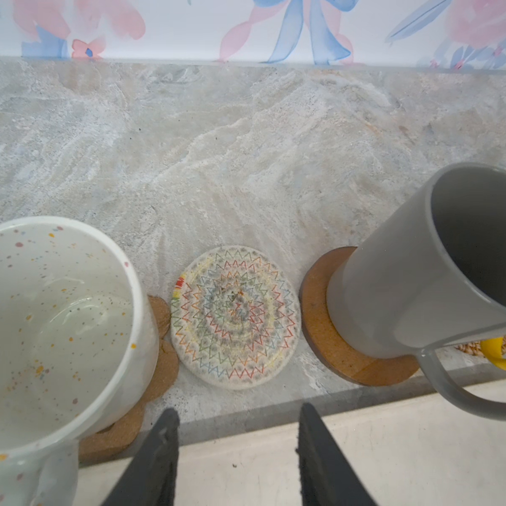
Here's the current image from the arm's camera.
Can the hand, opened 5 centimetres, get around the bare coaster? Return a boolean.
False
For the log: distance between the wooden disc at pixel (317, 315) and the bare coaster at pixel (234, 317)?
My estimate is 7 centimetres.
